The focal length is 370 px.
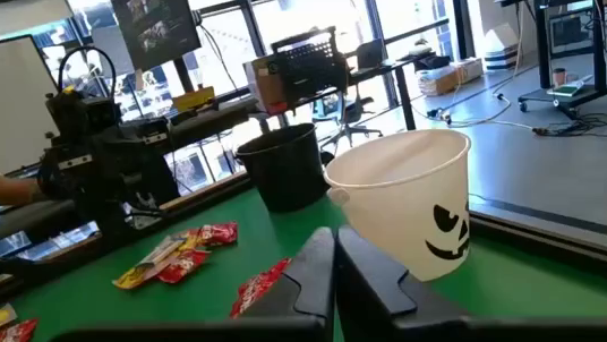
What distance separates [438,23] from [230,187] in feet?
15.851

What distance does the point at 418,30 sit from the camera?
4683 mm

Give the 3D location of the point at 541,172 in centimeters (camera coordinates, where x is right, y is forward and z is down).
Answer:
(153.1, 235.6, 1.2)

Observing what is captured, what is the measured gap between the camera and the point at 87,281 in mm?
596

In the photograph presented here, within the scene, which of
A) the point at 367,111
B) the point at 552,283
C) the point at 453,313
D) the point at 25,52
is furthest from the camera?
the point at 367,111

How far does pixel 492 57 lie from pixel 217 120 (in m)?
4.822

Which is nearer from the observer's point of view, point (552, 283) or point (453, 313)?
point (453, 313)

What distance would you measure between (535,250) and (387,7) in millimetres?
4681

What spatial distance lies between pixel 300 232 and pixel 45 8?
11.781 ft

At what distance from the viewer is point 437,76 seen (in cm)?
470.2

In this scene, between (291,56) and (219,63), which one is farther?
(219,63)

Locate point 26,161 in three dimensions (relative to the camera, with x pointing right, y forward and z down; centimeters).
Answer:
(-192.8, 253.6, -6.6)

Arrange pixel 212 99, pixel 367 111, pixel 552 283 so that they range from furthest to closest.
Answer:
pixel 367 111 → pixel 212 99 → pixel 552 283

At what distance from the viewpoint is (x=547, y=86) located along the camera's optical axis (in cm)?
373.7

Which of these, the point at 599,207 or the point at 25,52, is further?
the point at 25,52

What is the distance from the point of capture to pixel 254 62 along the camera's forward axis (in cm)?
251.4

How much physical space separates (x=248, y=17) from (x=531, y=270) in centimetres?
390.6

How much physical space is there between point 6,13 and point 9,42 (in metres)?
0.785

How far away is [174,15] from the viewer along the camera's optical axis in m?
1.137

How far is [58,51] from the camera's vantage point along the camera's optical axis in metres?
3.129

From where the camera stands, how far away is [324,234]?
94 millimetres

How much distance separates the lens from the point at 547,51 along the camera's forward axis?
3.577 m

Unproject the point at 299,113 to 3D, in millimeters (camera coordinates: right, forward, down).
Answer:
(-37, 3442, -528)
